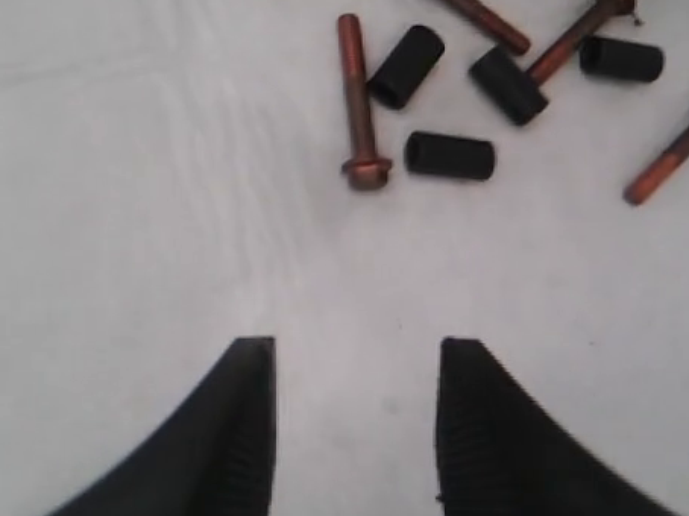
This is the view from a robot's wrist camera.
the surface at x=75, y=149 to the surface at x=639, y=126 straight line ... 9.6 inches
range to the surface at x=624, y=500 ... 3.0 inches
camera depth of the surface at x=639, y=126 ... 13.3 inches
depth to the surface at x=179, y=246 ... 11.0 inches
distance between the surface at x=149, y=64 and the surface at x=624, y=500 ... 9.9 inches
